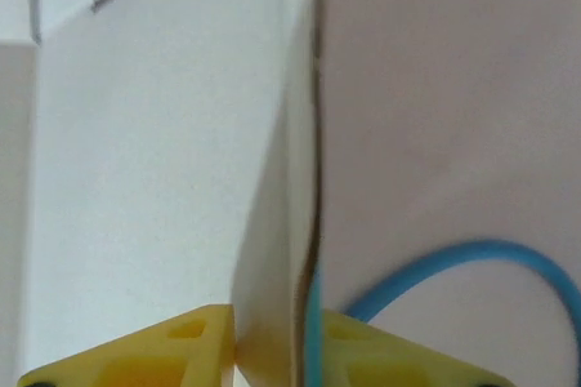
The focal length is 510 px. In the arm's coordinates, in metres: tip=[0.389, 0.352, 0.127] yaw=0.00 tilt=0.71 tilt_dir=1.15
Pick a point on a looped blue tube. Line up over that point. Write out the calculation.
Looped blue tube: pixel (370, 303)
Where the gripper would land: (173, 280)
Error right in the picture ≈ 0.083 m
Error up in the picture ≈ -0.011 m
Picture right, in the arm's axes = (cos(yaw), sin(yaw)) = (cos(0.00), sin(0.00)) = (1.000, 0.000)
Picture up, in the arm's axes = (-sin(yaw), cos(yaw)) = (0.000, 1.000)
Move = error right × picture right + error up × picture up = 0.083 × (1.000, 0.000) + (-0.011) × (0.000, 1.000) = (0.083, -0.011) m
New position = tip + move = (0.389, 0.352) + (0.083, -0.011) = (0.472, 0.341) m
Length of the move = √(0.083² + (-0.011)²) = 0.084 m
Lined up to begin with (within 0.02 m)? 0.084 ≥ 0.02, so no
